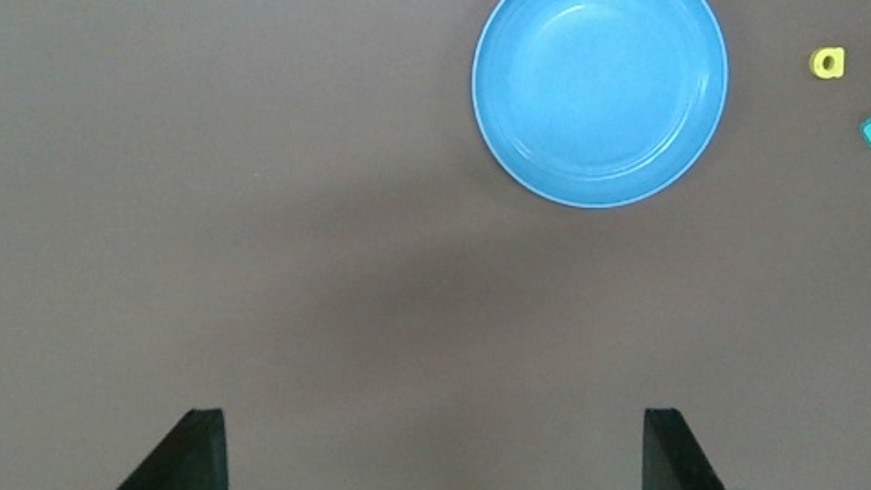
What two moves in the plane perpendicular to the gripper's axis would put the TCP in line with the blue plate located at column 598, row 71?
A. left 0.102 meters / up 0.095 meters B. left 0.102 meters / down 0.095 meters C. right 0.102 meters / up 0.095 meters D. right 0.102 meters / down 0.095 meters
C
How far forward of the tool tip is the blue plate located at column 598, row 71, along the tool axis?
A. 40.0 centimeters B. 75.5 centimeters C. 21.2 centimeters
A
